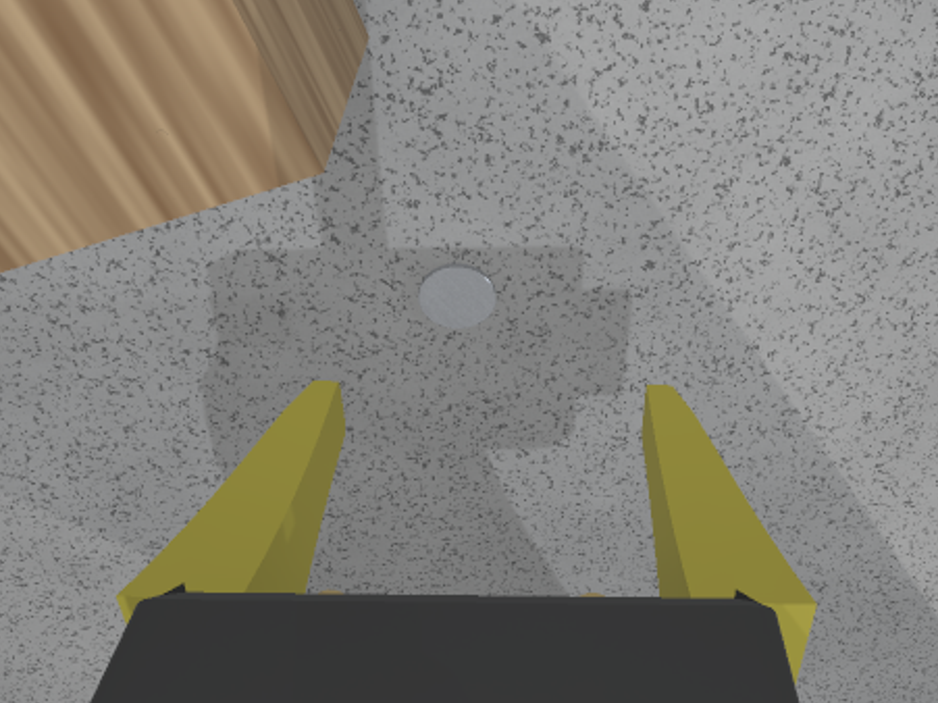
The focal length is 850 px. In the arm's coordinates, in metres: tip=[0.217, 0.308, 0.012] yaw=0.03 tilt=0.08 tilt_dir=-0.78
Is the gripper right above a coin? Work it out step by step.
Coin: at (456, 296)
Spot straight below the gripper: (493, 304)
Error right in the picture ≈ -0.009 m
Error up in the picture ≈ 0.002 m
Picture right, in the arm's axes = (cos(yaw), sin(yaw)) = (cos(0.03), sin(0.03)) = (1.000, 0.030)
Picture up, in the arm's axes = (-sin(yaw), cos(yaw)) = (-0.030, 1.000)
Move = error right × picture right + error up × picture up = -0.009 × (1.000, 0.030) + 0.002 × (-0.030, 1.000) = (-0.009, 0.002) m
Target = tip + move = (0.217, 0.308) + (-0.009, 0.002) = (0.208, 0.310) m
Length of the move = √((-0.009)² + 0.002²) = 0.009 m
Lined up (within 0.02 m)? 0.009 < 0.02, so yes
